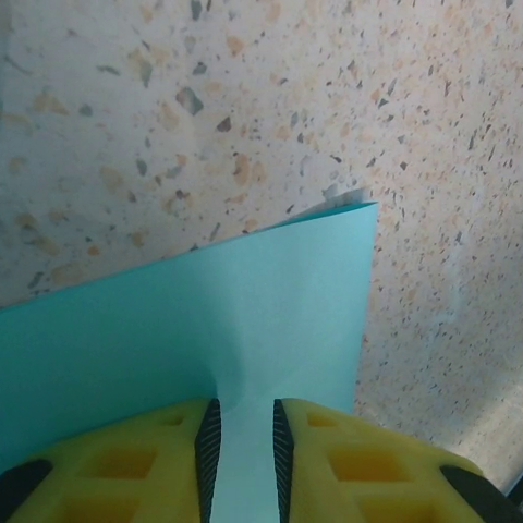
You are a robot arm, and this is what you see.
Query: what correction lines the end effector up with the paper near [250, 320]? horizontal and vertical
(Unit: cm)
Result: 0.1 cm to the right and 2.2 cm up
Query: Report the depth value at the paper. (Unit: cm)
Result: 8.7 cm
